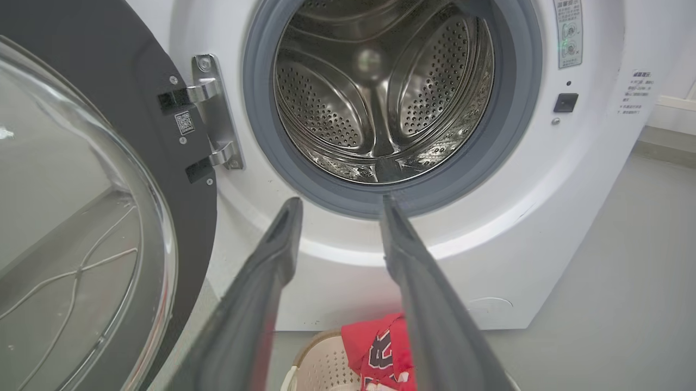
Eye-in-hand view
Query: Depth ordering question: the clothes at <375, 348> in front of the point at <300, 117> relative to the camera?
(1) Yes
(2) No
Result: (1)
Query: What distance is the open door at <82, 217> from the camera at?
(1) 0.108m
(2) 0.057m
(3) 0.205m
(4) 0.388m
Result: (3)
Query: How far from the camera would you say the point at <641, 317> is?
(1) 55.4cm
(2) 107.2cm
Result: (1)
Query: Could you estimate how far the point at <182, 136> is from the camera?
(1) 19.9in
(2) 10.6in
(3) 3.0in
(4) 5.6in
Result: (2)
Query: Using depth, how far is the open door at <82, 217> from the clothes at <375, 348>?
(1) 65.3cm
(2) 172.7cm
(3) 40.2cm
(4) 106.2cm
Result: (3)
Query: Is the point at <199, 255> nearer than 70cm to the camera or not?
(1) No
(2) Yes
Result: (2)
